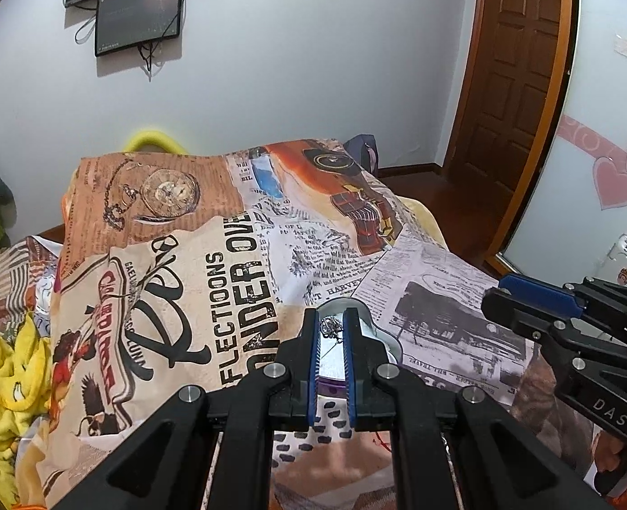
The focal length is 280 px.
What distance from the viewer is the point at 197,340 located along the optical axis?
10.31 inches

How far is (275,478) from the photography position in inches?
6.07

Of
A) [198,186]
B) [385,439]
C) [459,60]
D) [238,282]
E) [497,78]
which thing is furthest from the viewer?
[459,60]

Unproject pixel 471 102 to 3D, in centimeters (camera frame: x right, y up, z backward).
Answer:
(114.4, 111.8, -155.8)

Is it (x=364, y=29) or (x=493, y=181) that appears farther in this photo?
(x=493, y=181)

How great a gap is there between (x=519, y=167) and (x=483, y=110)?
0.50 m

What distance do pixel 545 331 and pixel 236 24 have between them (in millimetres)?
1439

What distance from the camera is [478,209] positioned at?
173.4 cm

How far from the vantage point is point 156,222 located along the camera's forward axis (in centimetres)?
44.7

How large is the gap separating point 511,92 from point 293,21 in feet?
4.68

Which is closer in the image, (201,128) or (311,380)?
(311,380)

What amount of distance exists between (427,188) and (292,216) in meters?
1.73

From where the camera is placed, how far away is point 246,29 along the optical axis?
0.94 meters

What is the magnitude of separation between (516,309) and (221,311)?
27.5 cm

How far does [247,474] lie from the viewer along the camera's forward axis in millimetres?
43

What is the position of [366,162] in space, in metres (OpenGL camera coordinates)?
(0.285, 0.501, -1.423)

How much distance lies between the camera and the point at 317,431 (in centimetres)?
20.1

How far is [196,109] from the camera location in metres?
1.10

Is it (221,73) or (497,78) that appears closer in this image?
(221,73)

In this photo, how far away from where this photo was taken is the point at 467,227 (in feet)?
5.14

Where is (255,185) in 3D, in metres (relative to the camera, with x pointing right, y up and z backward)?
(-0.143, 0.170, -0.655)

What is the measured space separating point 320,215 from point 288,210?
0.08 meters

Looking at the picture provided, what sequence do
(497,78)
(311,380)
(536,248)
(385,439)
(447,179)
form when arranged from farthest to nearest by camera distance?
(447,179)
(497,78)
(536,248)
(385,439)
(311,380)
